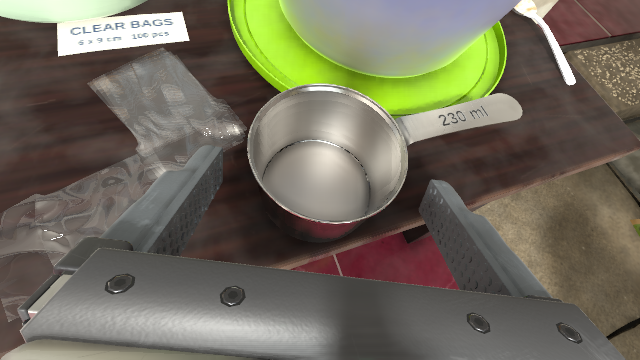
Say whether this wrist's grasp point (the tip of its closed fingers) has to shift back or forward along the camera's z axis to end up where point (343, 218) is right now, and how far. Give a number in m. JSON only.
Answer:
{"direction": "forward", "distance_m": 0.030}

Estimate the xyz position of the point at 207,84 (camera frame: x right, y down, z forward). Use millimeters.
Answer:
(-82, -70, 215)

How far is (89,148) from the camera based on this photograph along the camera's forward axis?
0.181 m

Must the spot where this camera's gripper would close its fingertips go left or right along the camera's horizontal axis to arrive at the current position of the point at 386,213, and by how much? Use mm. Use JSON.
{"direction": "right", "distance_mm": 40}

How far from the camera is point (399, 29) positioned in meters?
0.180

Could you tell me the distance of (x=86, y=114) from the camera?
0.627 ft

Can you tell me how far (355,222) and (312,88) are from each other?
0.252 ft

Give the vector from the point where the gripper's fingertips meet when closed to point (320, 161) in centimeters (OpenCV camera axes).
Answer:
(-0.3, -1.3, 4.6)

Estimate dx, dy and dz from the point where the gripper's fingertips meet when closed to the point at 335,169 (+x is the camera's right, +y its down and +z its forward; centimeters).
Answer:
(0.7, -0.7, 4.5)

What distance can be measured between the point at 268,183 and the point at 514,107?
6.16 inches

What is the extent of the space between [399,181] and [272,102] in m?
0.076

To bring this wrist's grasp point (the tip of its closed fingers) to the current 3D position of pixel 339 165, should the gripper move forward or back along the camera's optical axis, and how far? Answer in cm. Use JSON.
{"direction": "forward", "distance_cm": 4.6}

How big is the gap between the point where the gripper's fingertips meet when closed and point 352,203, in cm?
4.2

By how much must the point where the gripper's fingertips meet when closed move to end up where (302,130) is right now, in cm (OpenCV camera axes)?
(-1.5, -3.2, 3.9)

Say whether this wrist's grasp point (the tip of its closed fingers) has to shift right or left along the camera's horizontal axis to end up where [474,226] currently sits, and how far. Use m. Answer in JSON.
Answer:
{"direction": "right", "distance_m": 0.058}

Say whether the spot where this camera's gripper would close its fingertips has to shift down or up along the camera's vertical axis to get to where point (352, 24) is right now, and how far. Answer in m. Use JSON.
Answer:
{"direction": "up", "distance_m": 0.098}

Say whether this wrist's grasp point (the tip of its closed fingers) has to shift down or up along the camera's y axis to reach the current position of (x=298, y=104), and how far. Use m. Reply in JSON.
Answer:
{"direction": "up", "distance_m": 0.043}

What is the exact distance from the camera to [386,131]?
0.164 metres

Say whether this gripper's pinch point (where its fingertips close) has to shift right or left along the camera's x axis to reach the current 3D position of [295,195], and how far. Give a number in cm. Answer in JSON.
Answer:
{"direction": "left", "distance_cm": 1.9}

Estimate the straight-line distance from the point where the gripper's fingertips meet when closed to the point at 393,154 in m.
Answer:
0.040
